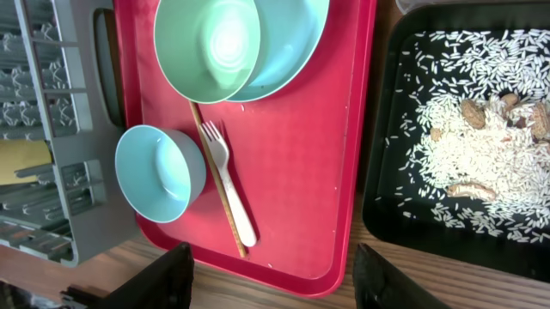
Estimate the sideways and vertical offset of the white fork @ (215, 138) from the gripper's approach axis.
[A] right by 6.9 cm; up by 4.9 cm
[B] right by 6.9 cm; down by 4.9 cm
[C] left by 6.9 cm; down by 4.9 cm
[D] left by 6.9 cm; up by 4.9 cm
C

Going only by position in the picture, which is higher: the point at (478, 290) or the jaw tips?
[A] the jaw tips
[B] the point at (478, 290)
A

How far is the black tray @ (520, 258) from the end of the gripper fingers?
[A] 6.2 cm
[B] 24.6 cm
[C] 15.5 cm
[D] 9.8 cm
B

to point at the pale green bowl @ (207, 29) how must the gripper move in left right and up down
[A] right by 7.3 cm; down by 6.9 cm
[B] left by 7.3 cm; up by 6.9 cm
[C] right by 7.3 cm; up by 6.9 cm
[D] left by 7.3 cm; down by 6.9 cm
B

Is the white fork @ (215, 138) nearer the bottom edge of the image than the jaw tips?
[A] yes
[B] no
B

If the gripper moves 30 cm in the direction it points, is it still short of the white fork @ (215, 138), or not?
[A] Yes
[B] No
B

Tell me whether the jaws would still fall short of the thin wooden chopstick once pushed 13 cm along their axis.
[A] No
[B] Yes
B

